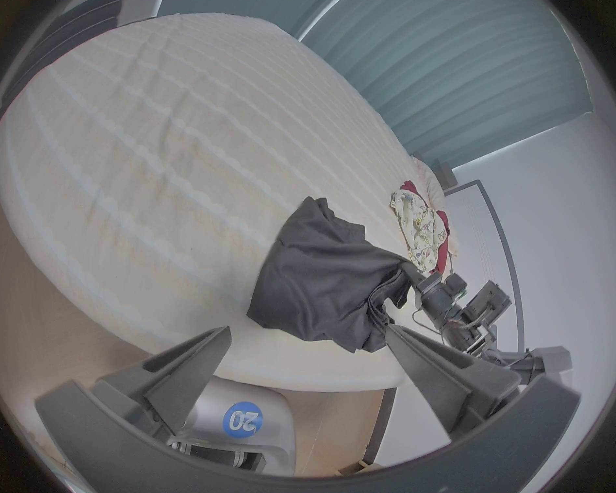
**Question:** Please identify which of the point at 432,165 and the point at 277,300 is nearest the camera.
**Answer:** The point at 277,300

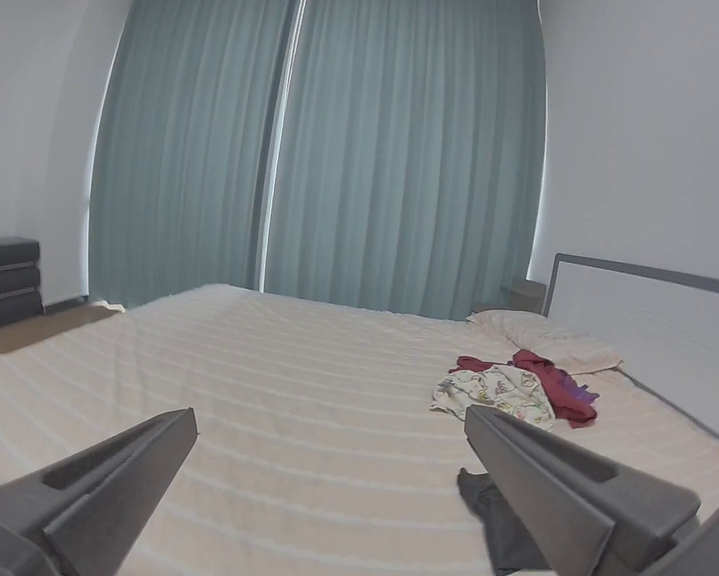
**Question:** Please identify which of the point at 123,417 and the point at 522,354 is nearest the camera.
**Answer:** The point at 123,417

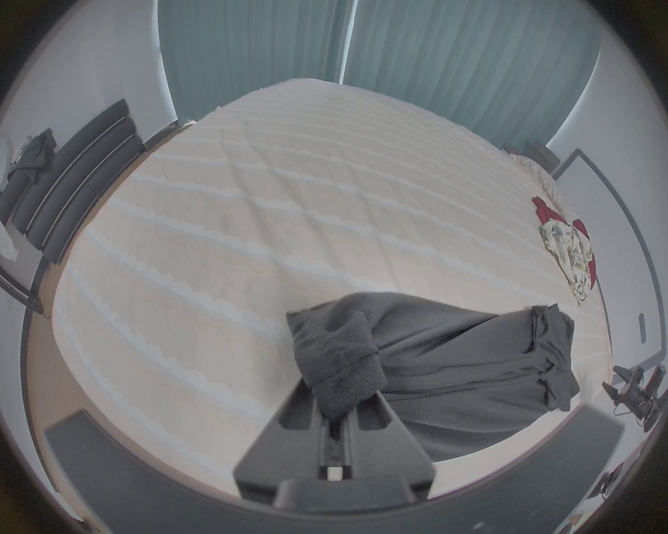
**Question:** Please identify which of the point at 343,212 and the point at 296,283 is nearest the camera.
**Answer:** The point at 296,283

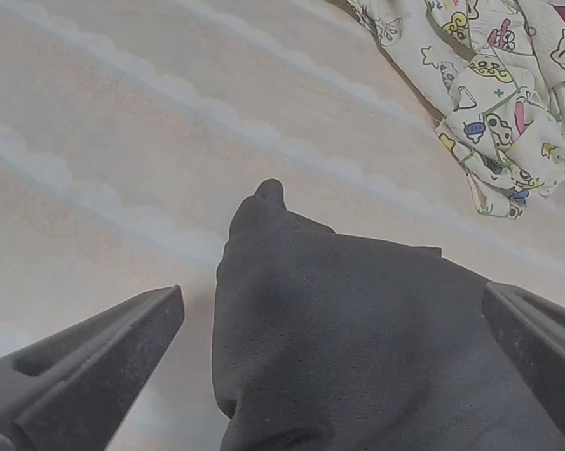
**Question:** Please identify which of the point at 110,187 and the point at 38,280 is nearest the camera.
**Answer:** The point at 38,280

